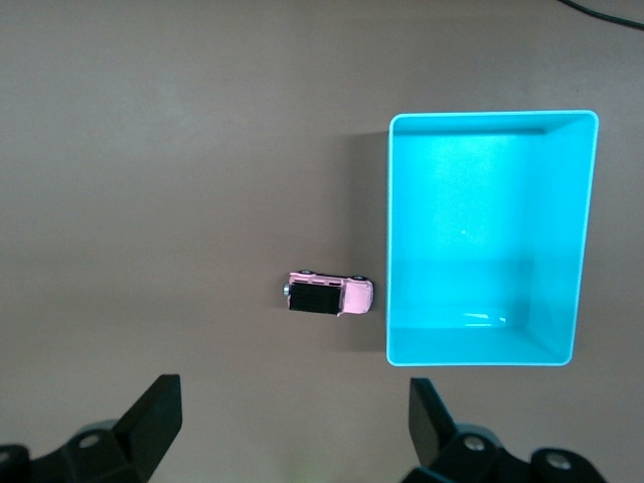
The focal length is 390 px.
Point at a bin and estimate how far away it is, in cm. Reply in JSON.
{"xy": [574, 242], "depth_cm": 47.3}
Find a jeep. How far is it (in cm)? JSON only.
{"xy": [329, 294], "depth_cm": 55.4}
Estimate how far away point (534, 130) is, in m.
0.532
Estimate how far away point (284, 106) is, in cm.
55.2
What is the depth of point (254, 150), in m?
0.566
